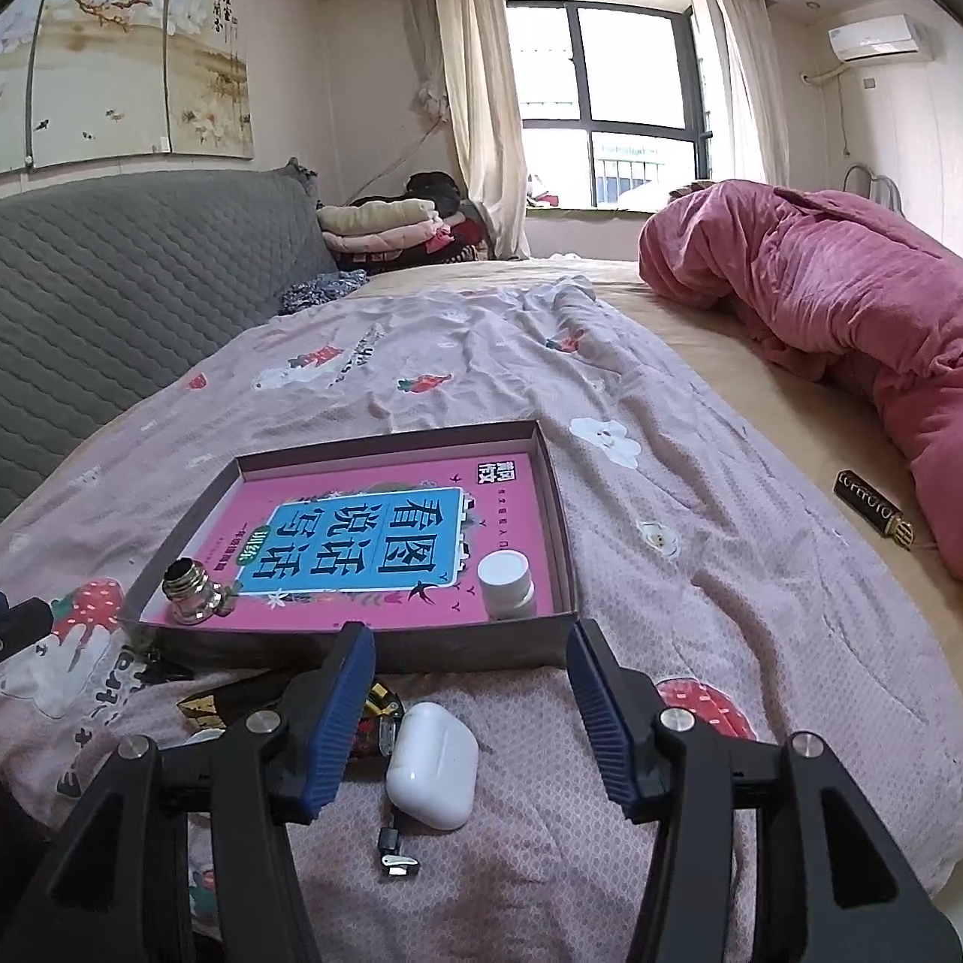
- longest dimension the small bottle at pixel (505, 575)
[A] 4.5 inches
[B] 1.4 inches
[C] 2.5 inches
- [B] 1.4 inches
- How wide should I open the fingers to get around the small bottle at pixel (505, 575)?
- 1.0 inches.
